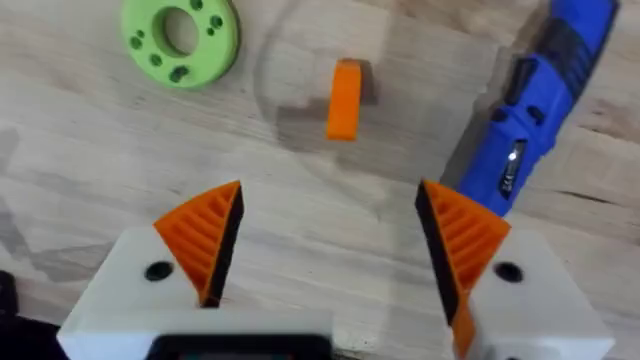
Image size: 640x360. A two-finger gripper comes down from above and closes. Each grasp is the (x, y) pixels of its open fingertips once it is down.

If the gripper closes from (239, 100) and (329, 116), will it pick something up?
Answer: No

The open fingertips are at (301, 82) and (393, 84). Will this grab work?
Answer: Yes

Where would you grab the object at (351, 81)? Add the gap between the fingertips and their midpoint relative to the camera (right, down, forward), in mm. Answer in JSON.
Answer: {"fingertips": [[315, 94], [373, 102]], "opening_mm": 41, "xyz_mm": [14, -54, 259]}

